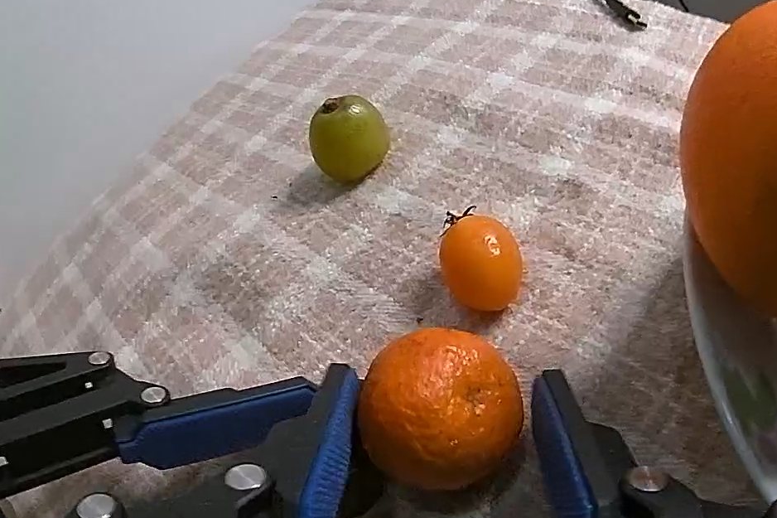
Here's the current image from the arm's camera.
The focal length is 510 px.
Looking at the orange cherry tomato @ (x=480, y=254), how wide is it?
Answer:
2.5 cm
Nearer to camera: the green grape @ (x=346, y=133), or the orange cherry tomato @ (x=480, y=254)?
A. the green grape
B. the orange cherry tomato
Answer:
B
Grasp planning: width of the green grape @ (x=346, y=133)?
A. 1.6 cm
B. 3.2 cm
Answer:
B
Estimate the real-world distance between the green grape @ (x=346, y=133) and the orange cherry tomato @ (x=480, y=254).
A. 8.2 cm
B. 4.9 cm
Answer:
A
